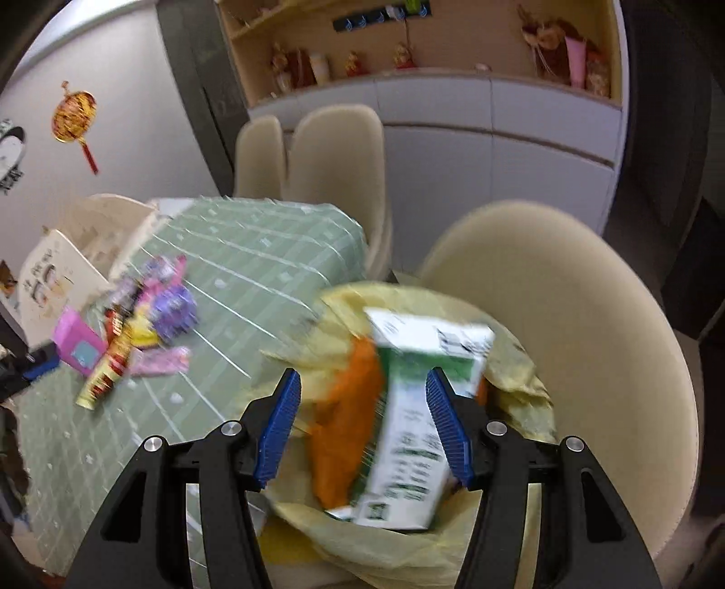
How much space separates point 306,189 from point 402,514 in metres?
0.970

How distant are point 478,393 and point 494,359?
0.032m

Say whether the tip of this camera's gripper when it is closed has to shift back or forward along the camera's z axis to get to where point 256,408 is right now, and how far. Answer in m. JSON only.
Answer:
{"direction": "back", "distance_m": 0.040}

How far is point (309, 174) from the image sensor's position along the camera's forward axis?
878 millimetres

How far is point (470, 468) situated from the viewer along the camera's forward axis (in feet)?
0.207

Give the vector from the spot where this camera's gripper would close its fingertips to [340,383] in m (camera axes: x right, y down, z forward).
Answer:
(-0.016, 0.018, 0.061)

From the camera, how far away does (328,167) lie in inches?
32.30

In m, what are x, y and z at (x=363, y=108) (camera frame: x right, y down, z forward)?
(0.001, -0.570, 0.669)

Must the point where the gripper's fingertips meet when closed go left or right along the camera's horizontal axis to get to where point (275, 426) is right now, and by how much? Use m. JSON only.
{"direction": "left", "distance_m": 0.030}

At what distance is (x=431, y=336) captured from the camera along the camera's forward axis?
170 millimetres

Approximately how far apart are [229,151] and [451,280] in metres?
1.918

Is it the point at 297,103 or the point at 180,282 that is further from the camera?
the point at 297,103

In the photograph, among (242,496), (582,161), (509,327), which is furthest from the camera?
(582,161)

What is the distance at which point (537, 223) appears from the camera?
184 millimetres

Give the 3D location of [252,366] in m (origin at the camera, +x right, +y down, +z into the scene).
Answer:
(-0.111, 0.061, 0.264)

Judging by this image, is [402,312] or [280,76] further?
[280,76]

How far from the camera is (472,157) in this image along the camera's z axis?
81.4 centimetres

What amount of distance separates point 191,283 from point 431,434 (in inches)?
15.92

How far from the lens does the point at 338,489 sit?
16.5 cm

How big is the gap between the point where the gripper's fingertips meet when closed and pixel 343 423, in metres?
0.068

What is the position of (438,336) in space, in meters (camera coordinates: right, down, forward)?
(0.048, 0.020, 0.171)

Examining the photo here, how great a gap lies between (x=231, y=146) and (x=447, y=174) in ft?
4.713

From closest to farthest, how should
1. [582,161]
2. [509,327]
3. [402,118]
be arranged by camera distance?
1. [509,327]
2. [582,161]
3. [402,118]

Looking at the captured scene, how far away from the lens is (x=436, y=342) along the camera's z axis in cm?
16.7

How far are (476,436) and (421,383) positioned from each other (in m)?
0.092

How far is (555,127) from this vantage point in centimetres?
56.0

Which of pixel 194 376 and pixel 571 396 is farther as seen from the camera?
pixel 194 376
